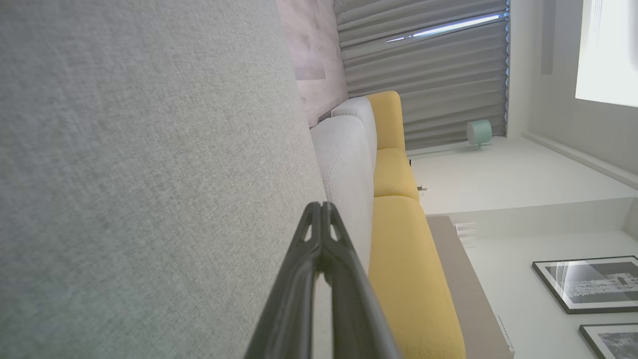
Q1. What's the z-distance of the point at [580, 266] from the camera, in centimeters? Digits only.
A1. 146.1

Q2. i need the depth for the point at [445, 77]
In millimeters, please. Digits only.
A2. 3091

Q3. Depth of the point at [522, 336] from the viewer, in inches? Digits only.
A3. 47.4

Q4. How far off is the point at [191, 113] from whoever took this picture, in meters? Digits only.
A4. 0.149

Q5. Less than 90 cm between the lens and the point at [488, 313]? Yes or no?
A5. no

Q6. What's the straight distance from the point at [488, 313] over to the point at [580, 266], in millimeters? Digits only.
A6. 965

